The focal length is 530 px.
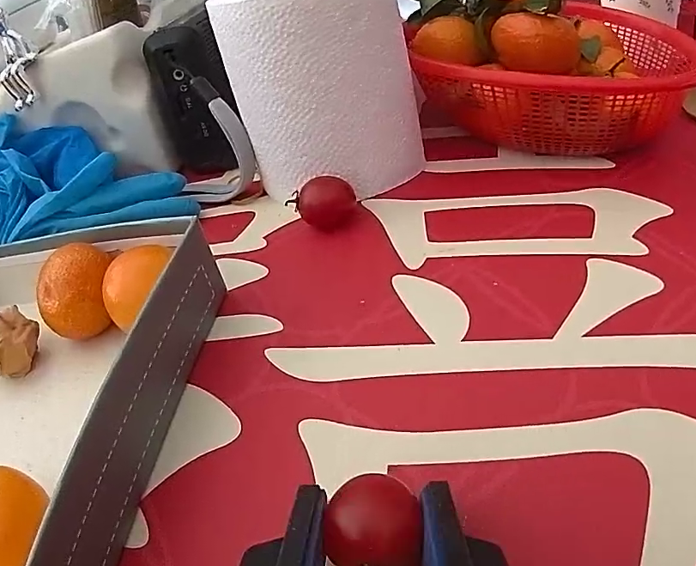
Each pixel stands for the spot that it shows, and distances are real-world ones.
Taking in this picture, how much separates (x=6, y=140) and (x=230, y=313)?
189 millimetres

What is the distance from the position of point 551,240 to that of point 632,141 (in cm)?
7.9

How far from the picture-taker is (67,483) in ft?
0.35

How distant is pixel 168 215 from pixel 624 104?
20.7cm

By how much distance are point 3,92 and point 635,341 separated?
33.2 cm

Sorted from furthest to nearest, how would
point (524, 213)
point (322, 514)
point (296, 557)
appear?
point (524, 213) > point (322, 514) > point (296, 557)

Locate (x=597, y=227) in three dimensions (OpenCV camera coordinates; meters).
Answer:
(0.097, -0.025, 0.190)

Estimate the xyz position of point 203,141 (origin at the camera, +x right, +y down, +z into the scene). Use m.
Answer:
(-0.076, -0.077, 0.267)

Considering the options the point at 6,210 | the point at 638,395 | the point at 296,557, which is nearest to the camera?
the point at 296,557

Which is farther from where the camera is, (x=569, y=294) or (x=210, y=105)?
(x=210, y=105)

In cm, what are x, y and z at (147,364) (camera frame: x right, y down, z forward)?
(-5.9, 2.2, 14.6)

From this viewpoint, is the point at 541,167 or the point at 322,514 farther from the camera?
the point at 541,167

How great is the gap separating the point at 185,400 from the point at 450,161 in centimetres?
16.1

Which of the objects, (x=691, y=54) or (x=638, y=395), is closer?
(x=638, y=395)

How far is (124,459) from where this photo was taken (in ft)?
0.43

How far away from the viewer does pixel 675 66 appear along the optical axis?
235mm

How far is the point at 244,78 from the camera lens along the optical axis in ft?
0.66

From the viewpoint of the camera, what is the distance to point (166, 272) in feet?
0.52

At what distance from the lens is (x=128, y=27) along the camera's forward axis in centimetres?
23.4

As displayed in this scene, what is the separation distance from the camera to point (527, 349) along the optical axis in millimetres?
152

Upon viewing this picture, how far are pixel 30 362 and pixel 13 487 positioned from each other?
8.2cm

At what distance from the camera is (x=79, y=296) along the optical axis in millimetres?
177

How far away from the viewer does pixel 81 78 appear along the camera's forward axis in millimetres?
240
